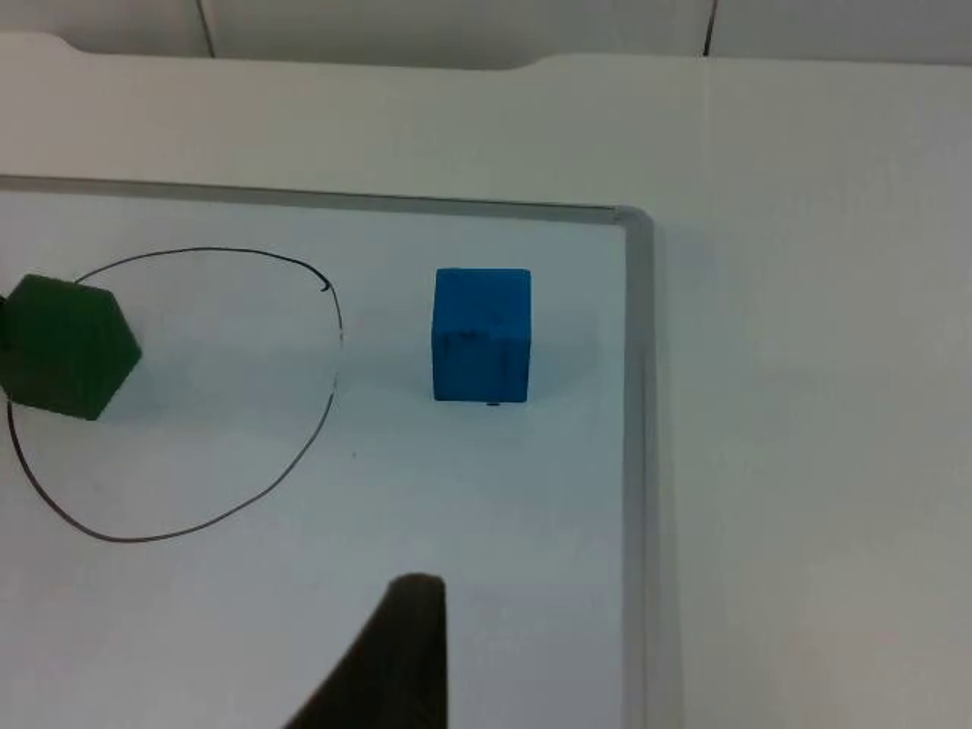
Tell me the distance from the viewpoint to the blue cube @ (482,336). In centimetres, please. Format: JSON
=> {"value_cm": 45.3}
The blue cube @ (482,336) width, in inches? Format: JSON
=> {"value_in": 1.9}
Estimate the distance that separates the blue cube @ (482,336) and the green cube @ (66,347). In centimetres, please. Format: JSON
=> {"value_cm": 20.1}
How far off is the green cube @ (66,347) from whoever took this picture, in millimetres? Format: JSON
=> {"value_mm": 451}
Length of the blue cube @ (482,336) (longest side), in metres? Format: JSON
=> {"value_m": 0.069}
